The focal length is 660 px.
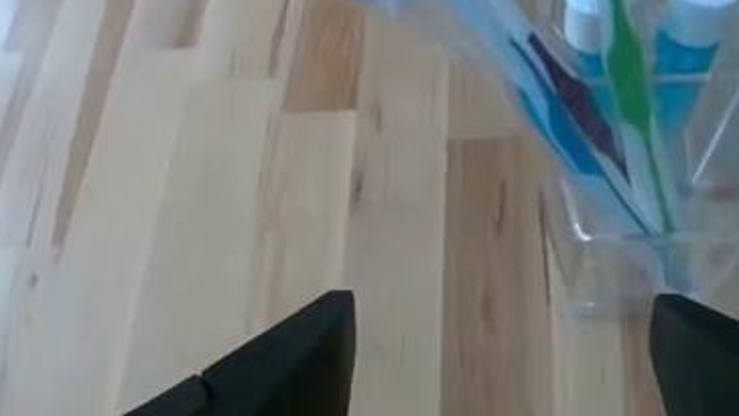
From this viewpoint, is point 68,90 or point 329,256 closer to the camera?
point 329,256

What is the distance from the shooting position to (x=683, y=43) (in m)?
0.210

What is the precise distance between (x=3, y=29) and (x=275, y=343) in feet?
1.281

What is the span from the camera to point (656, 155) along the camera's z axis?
0.663 ft

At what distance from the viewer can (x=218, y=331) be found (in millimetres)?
291

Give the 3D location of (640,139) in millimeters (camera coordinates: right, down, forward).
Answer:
(85, -22, 197)

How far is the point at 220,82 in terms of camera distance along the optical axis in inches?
13.84

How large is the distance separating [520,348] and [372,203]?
0.306 feet

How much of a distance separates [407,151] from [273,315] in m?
0.096

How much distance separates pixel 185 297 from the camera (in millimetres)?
301

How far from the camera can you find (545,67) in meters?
0.170

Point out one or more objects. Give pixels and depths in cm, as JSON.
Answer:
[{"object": "cup", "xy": [652, 214], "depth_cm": 21.1}]

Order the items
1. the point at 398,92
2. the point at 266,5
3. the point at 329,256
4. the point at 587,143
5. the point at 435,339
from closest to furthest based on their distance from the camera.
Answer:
1. the point at 587,143
2. the point at 435,339
3. the point at 329,256
4. the point at 398,92
5. the point at 266,5

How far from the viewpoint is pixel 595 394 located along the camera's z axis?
243 mm

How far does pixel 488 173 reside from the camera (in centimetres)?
29.5

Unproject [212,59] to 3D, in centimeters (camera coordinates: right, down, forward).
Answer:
(-8.1, -7.8, 36.0)

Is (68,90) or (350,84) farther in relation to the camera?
(68,90)

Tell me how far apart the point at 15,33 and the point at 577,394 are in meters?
0.361
